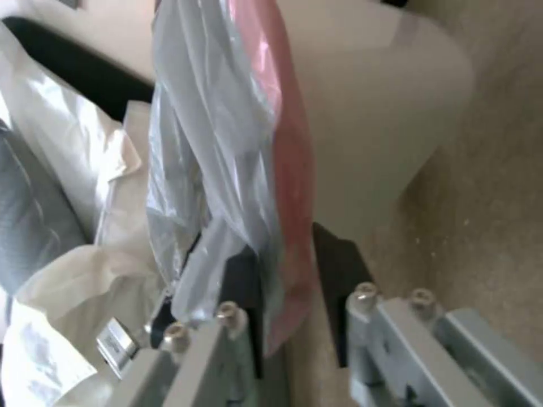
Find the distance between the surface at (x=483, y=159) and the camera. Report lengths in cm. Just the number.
45.1
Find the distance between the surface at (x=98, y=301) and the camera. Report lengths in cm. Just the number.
46.9
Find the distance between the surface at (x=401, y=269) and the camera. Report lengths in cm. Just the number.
53.9
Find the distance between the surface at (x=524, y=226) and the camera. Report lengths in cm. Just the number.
39.3
